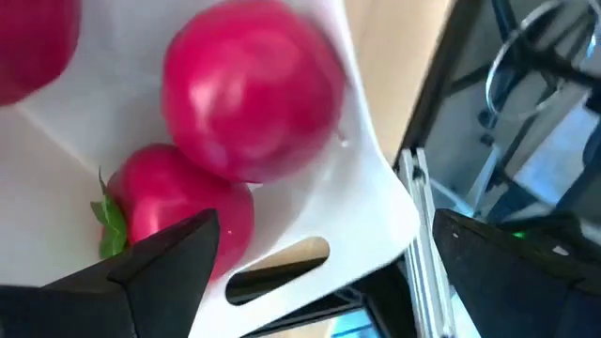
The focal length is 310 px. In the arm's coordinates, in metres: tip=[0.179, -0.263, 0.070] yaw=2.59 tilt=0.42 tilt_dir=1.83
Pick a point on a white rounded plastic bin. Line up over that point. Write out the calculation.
White rounded plastic bin: at (73, 130)
Spot straight below the gripper: (274, 122)
Gap right in the picture ≈ -0.097 m
Gap up in the picture ≈ 0.013 m, ignoring height (the point only appears below the landing spot because of the viewpoint)
Picture right, in the arm's axes = (cos(yaw), sin(yaw)) = (cos(2.59), sin(2.59)) = (-0.852, 0.524)
Picture up, in the arm's axes = (-sin(yaw), cos(yaw)) = (-0.524, -0.852)
Move = gap right × picture right + gap up × picture up = -0.097 × (-0.852, 0.524) + 0.013 × (-0.524, -0.852) = (0.076, -0.062) m
New position = tip + move = (0.179, -0.263) + (0.076, -0.062) = (0.255, -0.325) m
Length of the move = √(0.076² + (-0.062)²) = 0.098 m
Lined up before the move (within 0.02 m)? 0.098 ≥ 0.02, so no
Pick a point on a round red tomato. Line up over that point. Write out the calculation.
Round red tomato: at (255, 80)
Spot straight below the gripper: (274, 122)
Gap right in the picture ≈ -0.017 m
Gap up in the picture ≈ 0.047 m
Picture right, in the arm's axes = (cos(yaw), sin(yaw)) = (cos(2.59), sin(2.59)) = (-0.852, 0.524)
Picture up, in the arm's axes = (-sin(yaw), cos(yaw)) = (-0.524, -0.852)
Move = gap right × picture right + gap up × picture up = -0.017 × (-0.852, 0.524) + 0.047 × (-0.524, -0.852) = (-0.010, -0.049) m
New position = tip + move = (0.179, -0.263) + (-0.010, -0.049) = (0.169, -0.312) m
Length of the move = √((-0.010)² + (-0.049)²) = 0.050 m
Lined up before the move (within 0.02 m)? 0.050 ≥ 0.02, so no
